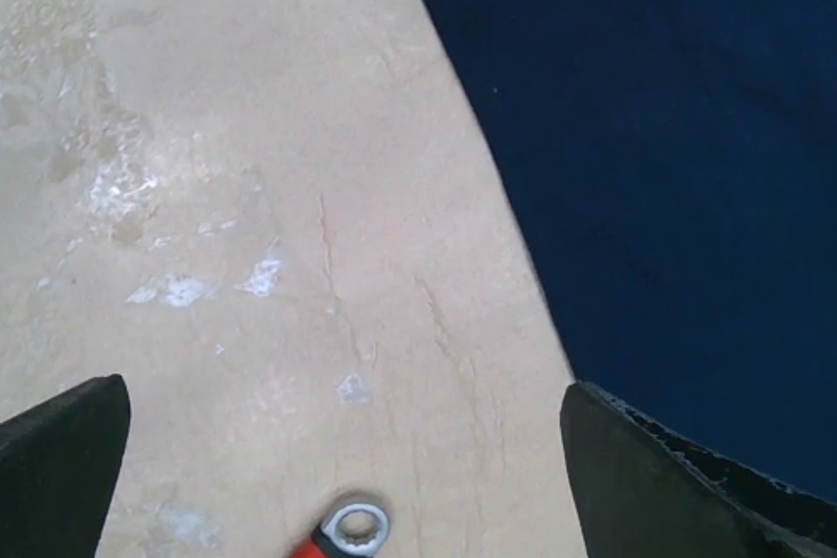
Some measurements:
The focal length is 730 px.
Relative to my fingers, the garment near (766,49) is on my right.
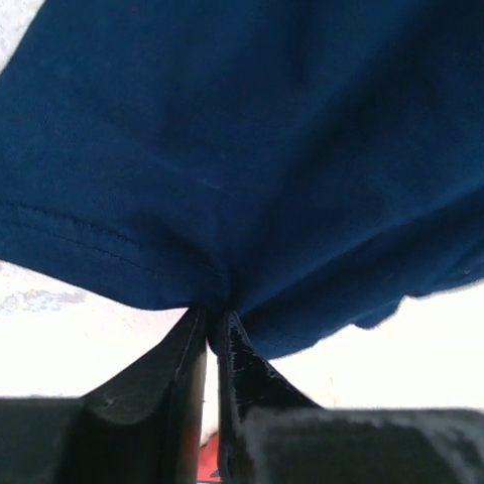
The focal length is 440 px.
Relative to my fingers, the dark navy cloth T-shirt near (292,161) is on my right.
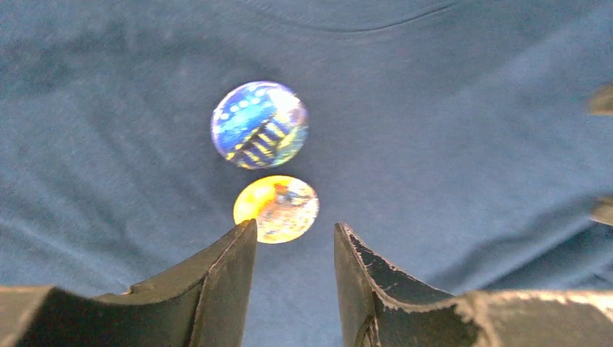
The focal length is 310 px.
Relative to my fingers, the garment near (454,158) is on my right.
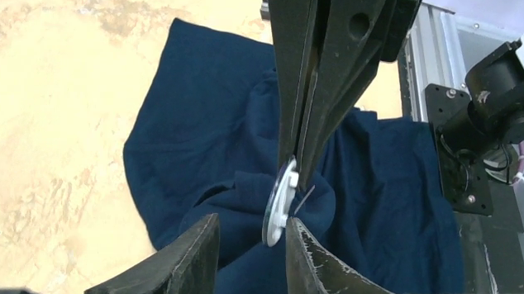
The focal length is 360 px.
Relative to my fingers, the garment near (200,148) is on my left.
